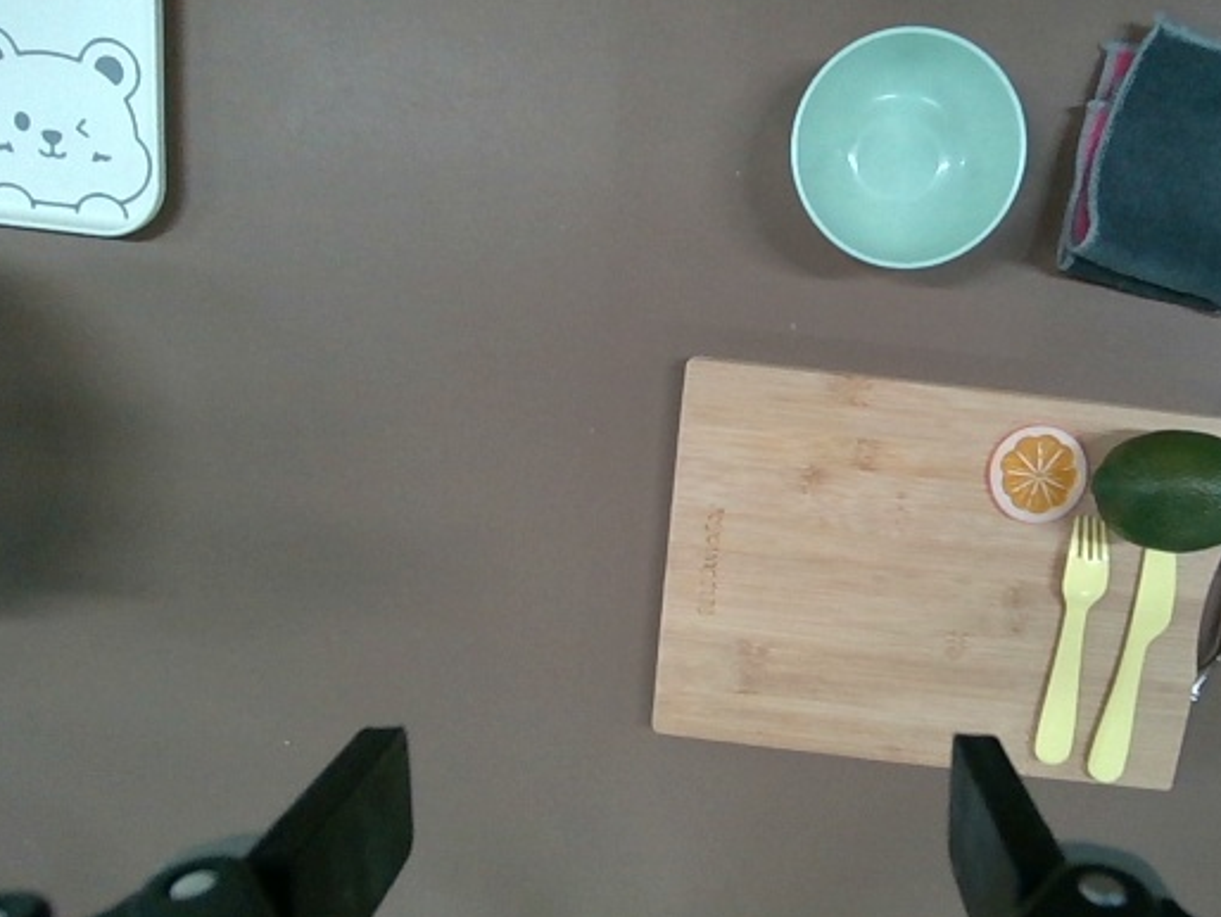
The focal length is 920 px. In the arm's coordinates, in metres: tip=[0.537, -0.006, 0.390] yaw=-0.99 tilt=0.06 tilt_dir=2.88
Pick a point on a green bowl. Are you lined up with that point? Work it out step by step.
Green bowl: at (910, 146)
Spot straight below the gripper: (754, 421)
Offset right in the picture ~ 0.089 m
Offset up in the picture ~ 0.153 m
Picture right, in the arm's axes = (cos(yaw), sin(yaw)) = (cos(-0.99), sin(-0.99)) = (0.549, -0.836)
Picture up, in the arm's axes = (-sin(yaw), cos(yaw)) = (0.836, 0.549)
Move = offset right * picture right + offset up * picture up = 0.089 * (0.549, -0.836) + 0.153 * (0.836, 0.549) = (0.177, 0.010) m
New position = tip + move = (0.537, -0.006) + (0.177, 0.010) = (0.714, 0.004) m
Distance to move = sqrt(0.177**2 + 0.010**2) = 0.177 m
Lined up (within 0.02 m)? 0.177 >= 0.02, so no
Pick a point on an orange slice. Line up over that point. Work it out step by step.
Orange slice: at (1036, 471)
Spot straight below the gripper: (754, 421)
Offset right in the picture ~ 0.164 m
Offset up in the picture ~ -0.031 m
Picture right, in the arm's axes = (cos(yaw), sin(yaw)) = (cos(-0.99), sin(-0.99)) = (0.549, -0.836)
Picture up, in the arm's axes = (-sin(yaw), cos(yaw)) = (0.836, 0.549)
Move = offset right * picture right + offset up * picture up = 0.164 * (0.549, -0.836) + (-0.031) * (0.836, 0.549) = (0.064, -0.154) m
New position = tip + move = (0.537, -0.006) + (0.064, -0.154) = (0.601, -0.160) m
Distance to move = sqrt(0.064**2 + (-0.154)**2) = 0.167 m
Lined up already (within 0.02 m)? 0.167 >= 0.02, so no
